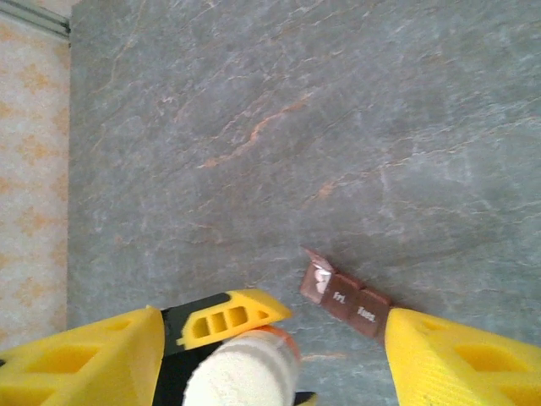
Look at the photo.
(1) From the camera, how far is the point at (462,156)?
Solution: 10.8 in
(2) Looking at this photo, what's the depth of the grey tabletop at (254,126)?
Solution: 15.5 in
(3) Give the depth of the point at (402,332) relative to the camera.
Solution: 3.3 in
